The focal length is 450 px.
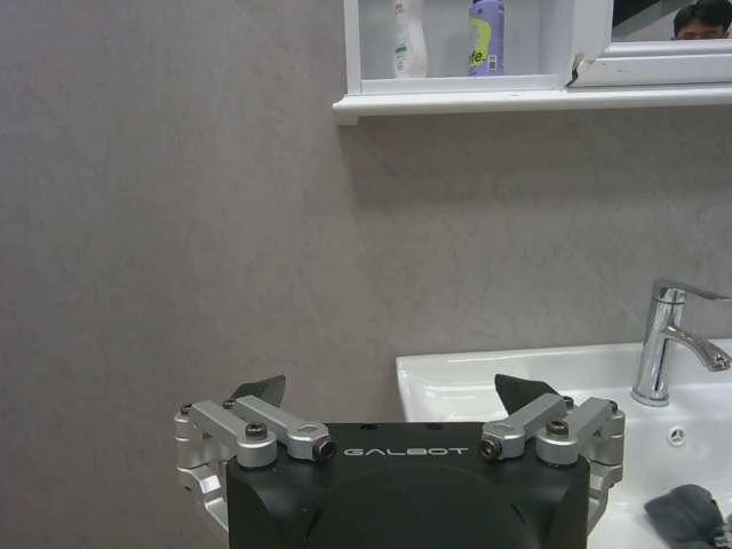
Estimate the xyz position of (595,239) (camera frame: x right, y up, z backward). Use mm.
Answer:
(359, 65, -709)

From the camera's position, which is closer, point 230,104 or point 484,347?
point 230,104

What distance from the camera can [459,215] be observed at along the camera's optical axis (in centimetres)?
69.2

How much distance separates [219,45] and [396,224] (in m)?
0.356

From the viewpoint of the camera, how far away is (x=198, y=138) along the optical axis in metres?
0.651

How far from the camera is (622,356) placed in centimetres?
72.8

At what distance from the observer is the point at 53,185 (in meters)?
0.654

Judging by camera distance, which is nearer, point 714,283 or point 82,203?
point 82,203

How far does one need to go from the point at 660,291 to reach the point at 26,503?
106.7 cm

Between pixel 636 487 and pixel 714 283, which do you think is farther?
pixel 714 283

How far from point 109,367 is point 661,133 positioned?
36.66 inches

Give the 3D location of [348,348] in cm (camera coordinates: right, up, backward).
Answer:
(-3.2, -11.0, -73.2)

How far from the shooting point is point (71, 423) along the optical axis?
0.733 meters

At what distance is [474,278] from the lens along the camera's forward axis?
71.5 centimetres

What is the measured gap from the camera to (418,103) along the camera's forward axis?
54.3 cm

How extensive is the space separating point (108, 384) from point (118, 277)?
0.593 feet

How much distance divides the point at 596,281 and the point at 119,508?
0.890 meters

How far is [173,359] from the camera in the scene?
720mm

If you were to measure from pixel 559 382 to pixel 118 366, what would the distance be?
0.708 meters

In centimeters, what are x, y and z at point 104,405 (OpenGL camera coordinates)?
(-42.8, -20.4, -73.0)

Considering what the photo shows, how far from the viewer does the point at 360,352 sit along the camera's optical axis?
73.5cm
